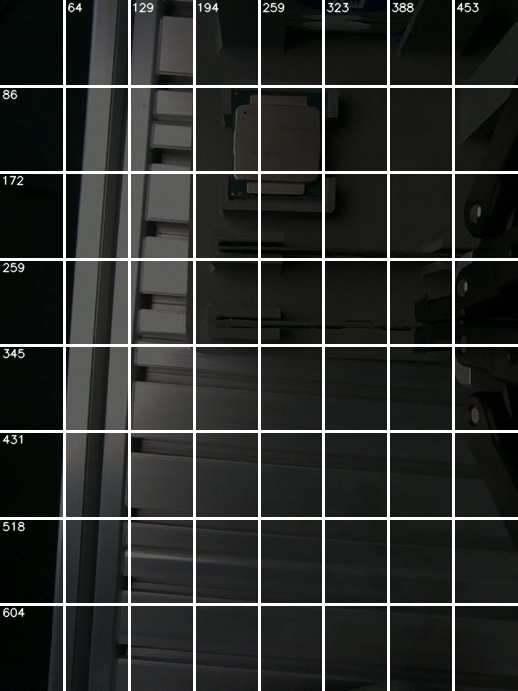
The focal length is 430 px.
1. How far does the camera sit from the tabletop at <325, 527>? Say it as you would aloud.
Two hundred thirty-five millimetres
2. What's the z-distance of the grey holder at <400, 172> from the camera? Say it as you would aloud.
Two hundred twenty-one millimetres
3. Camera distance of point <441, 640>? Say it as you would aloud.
Two hundred thirty-six millimetres
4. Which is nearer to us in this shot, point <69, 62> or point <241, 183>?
Point <241, 183>
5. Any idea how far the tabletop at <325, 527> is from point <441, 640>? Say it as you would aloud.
Ninety-three millimetres
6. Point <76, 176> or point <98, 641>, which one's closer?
Point <98, 641>
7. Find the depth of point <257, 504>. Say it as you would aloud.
Two hundred thirty-five millimetres
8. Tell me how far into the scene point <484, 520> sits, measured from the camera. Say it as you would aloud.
Two hundred thirty-three millimetres
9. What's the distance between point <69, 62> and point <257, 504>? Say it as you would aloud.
One thousand two hundred fifty-four millimetres
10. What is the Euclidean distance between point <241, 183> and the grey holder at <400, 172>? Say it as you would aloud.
Eighty-four millimetres
